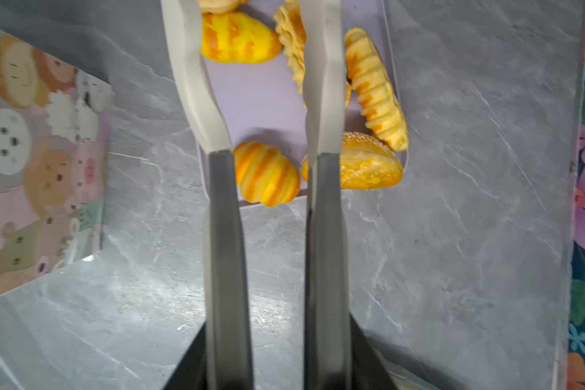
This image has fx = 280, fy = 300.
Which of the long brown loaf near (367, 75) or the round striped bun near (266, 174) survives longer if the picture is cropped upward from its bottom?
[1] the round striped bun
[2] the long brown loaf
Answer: 2
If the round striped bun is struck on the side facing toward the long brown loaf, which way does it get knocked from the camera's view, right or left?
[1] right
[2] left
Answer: 2
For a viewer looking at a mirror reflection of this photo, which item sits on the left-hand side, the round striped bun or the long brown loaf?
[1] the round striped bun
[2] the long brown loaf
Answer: 2
